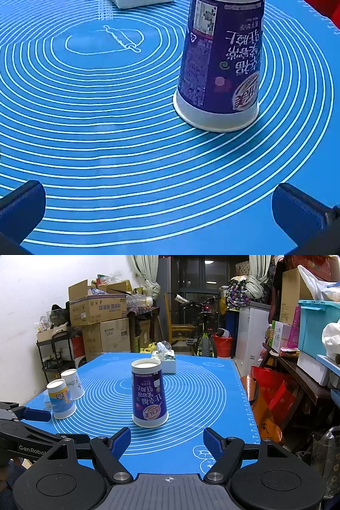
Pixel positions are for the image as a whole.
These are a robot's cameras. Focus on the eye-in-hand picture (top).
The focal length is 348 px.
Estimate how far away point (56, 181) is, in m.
0.25
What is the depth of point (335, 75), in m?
0.37
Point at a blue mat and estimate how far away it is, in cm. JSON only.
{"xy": [114, 151], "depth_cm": 27.8}
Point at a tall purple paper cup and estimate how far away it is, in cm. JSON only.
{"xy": [223, 51], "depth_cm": 25.7}
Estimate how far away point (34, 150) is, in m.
0.28
